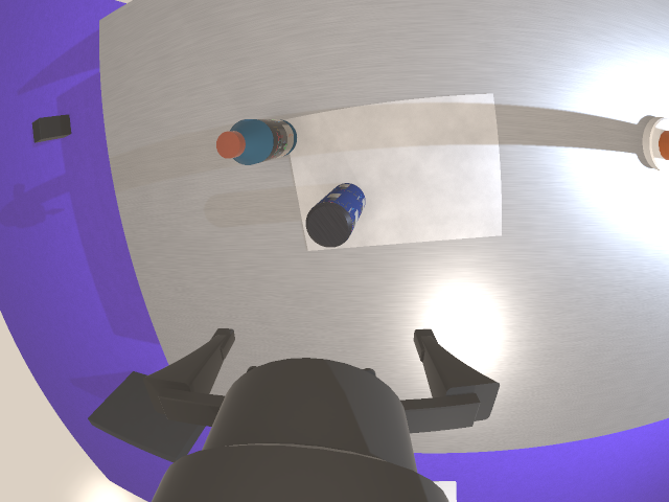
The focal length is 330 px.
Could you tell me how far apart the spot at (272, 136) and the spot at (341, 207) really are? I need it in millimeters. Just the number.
125
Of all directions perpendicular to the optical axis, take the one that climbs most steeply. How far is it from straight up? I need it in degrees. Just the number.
66
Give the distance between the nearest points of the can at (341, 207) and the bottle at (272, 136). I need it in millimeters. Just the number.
85
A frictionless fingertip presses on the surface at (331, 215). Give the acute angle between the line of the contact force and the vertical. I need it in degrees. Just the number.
0
